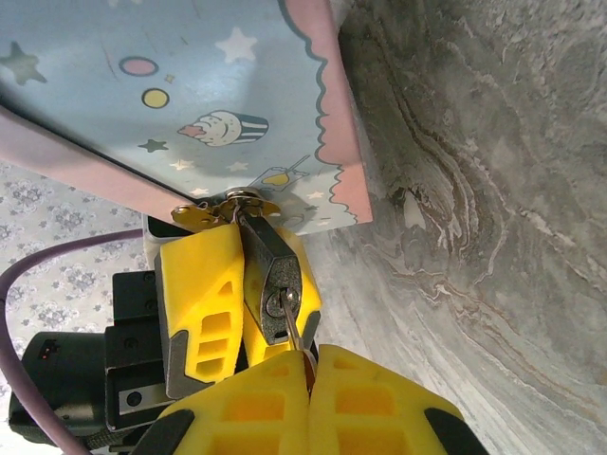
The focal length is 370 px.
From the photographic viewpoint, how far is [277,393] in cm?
7.0

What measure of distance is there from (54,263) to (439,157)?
766 millimetres

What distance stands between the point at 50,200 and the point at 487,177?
0.785m

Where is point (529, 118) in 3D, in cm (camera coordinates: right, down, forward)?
(5.5, -2.7, 8.9)

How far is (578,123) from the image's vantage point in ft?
0.251

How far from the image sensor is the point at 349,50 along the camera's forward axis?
0.213 meters

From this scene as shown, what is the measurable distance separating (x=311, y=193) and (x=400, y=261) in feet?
0.266

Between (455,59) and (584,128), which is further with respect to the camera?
(455,59)

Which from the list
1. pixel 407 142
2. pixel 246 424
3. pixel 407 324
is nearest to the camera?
pixel 246 424

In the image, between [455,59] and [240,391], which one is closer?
[240,391]

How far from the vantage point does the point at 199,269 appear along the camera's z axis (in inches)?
4.75

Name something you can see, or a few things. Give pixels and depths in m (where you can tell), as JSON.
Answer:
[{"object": "small dark squarish metal padlock", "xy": [271, 280], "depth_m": 0.112}, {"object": "brass hasp", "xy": [228, 206], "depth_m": 0.134}, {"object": "thin metal key", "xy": [296, 332]}]

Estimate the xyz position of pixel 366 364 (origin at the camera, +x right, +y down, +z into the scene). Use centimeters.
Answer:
(1.3, 3.0, 8.0)

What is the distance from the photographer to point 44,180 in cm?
68.6

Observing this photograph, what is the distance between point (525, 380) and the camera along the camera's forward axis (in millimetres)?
110

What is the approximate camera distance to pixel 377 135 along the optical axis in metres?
0.194

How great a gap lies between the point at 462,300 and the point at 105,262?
0.714m

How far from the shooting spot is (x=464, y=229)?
0.421 feet
